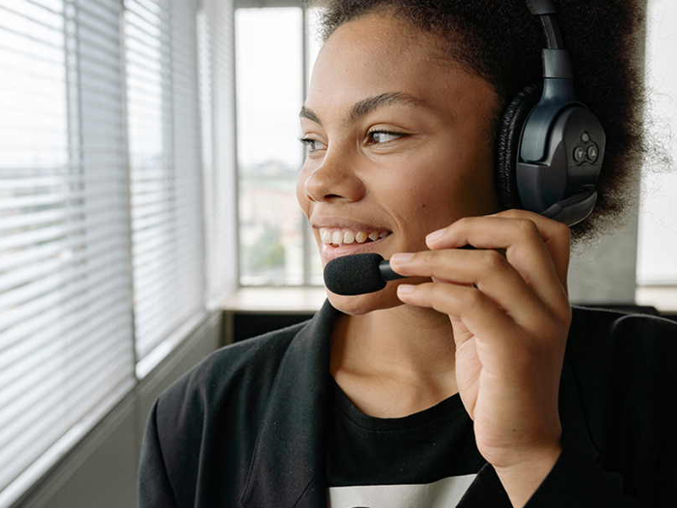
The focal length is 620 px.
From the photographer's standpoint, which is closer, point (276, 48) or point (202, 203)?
point (202, 203)

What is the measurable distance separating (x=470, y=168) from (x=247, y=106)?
323 cm

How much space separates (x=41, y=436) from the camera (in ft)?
4.82

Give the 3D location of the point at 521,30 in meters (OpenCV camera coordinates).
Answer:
(0.26, -0.32, 0.90)

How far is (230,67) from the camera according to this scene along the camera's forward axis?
377cm

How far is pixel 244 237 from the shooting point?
13.3 ft

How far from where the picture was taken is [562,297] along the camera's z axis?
662 mm

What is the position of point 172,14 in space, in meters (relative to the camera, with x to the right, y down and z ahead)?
(-0.71, -1.03, 2.65)

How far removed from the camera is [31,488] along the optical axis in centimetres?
137

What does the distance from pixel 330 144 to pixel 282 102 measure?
317 centimetres

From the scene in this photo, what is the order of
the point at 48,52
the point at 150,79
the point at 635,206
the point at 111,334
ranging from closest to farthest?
1. the point at 635,206
2. the point at 48,52
3. the point at 111,334
4. the point at 150,79

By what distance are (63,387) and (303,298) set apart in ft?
7.19

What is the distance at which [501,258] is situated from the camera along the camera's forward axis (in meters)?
0.64

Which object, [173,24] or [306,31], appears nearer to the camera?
[173,24]

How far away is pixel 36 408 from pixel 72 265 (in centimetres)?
40

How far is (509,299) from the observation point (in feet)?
2.09

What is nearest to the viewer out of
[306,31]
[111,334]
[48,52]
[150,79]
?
[48,52]

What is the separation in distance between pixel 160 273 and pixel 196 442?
5.21 feet

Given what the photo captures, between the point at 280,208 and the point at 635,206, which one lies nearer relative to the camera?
the point at 635,206

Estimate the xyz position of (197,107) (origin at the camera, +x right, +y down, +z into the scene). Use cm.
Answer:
(-70, -73, 305)

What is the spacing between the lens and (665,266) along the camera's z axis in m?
3.95

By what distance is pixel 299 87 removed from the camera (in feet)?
12.8

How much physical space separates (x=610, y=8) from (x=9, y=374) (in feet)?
4.51
